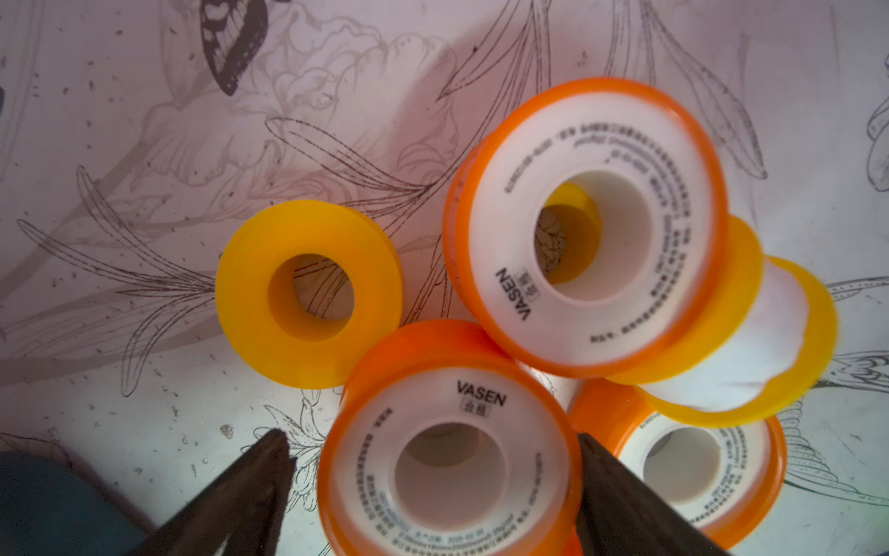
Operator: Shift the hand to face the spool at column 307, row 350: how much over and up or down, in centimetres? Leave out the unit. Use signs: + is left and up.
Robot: (+4.0, +2.1)
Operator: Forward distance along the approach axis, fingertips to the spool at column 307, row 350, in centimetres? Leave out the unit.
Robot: 1.8
